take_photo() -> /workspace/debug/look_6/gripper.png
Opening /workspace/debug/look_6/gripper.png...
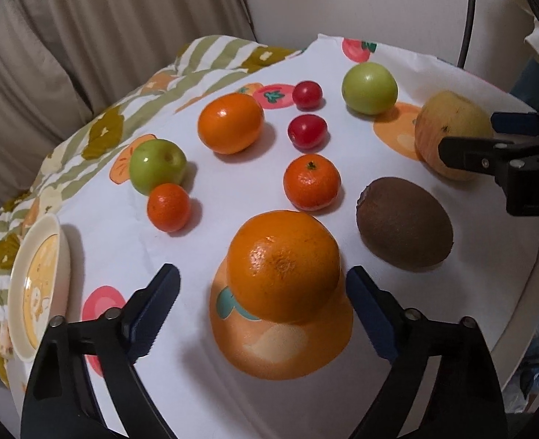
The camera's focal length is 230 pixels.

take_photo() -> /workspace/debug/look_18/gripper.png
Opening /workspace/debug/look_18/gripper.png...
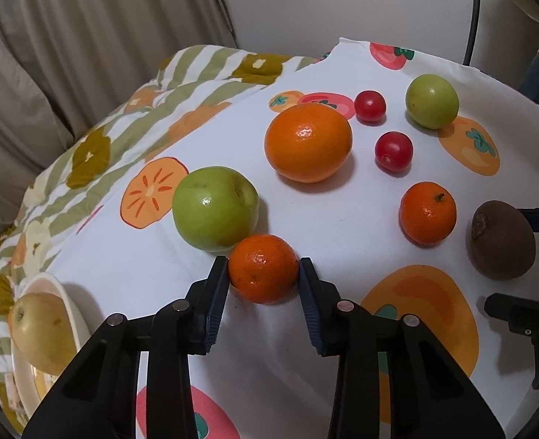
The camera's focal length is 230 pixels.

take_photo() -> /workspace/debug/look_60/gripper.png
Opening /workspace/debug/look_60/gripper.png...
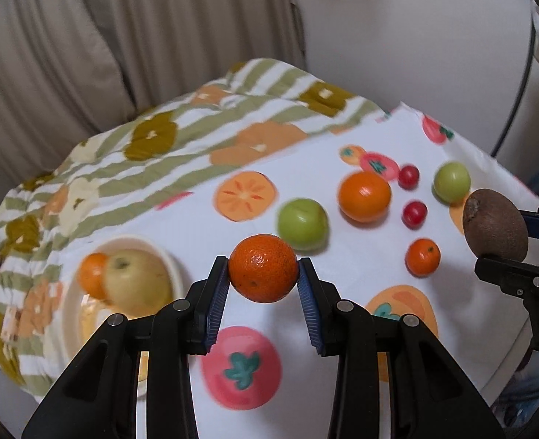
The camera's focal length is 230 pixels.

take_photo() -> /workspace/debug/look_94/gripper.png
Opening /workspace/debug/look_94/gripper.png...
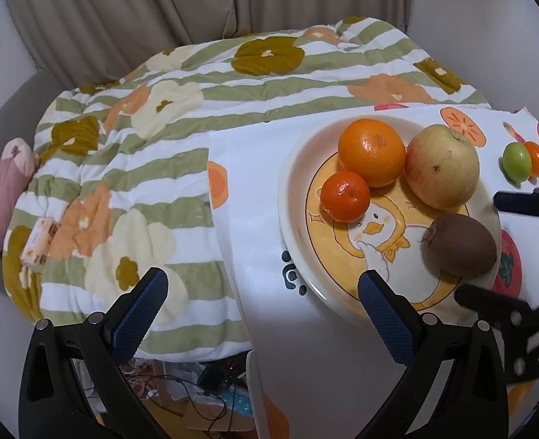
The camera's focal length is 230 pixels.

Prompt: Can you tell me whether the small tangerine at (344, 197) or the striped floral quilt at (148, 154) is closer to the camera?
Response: I'd say the small tangerine.

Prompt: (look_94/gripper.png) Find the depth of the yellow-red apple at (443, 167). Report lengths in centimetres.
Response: The camera is 12.5 cm from the yellow-red apple at (443, 167).

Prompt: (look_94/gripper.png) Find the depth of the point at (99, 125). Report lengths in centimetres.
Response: That's 60.7 cm.

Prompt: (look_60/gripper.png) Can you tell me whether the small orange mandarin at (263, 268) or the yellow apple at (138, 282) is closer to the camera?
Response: Should be the small orange mandarin.

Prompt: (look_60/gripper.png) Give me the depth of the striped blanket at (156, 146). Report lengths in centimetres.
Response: Approximately 72.4 cm.

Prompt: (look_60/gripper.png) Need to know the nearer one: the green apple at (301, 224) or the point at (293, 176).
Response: The green apple at (301, 224) is the nearer one.

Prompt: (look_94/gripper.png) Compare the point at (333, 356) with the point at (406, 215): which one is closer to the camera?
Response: The point at (333, 356) is nearer the lens.

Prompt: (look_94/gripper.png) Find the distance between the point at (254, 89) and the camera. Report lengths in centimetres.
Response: Around 58.2 cm.

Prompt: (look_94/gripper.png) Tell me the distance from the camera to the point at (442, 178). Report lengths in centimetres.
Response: 12.7 cm.

